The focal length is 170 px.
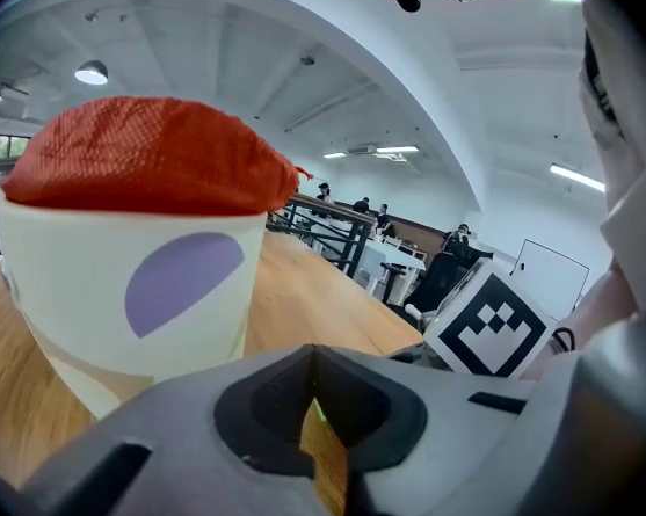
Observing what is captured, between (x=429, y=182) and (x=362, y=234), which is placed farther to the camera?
(x=429, y=182)

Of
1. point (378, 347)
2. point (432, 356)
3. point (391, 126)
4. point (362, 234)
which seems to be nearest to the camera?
point (432, 356)

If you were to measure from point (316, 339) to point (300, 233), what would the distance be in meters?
0.976

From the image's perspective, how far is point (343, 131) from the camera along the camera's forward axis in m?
4.684

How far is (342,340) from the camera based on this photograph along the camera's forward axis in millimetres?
311

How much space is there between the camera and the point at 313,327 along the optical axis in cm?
31.9

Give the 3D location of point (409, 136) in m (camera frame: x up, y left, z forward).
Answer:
(3.026, -2.203, 3.651)

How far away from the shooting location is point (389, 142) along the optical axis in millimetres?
4374

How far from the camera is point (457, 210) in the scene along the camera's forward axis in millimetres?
3934

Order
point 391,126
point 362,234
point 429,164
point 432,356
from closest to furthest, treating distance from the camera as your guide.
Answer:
point 432,356
point 362,234
point 391,126
point 429,164

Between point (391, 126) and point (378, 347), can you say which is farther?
point (391, 126)

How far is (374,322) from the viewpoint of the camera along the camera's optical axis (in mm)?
404

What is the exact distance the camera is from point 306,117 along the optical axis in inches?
167.95

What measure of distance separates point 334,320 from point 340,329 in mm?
28

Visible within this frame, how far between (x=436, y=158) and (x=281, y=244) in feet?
17.282

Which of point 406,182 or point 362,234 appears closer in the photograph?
point 362,234

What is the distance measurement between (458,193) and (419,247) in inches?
72.42

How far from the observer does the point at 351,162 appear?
650.1 centimetres

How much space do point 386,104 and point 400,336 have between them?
432.8cm

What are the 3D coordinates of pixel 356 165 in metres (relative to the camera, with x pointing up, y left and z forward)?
(3.621, -1.343, 6.357)

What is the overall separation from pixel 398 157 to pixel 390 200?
5.343 feet

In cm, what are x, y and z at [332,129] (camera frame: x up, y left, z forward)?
(397.8, -33.4, 471.7)

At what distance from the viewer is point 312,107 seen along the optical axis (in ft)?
12.686
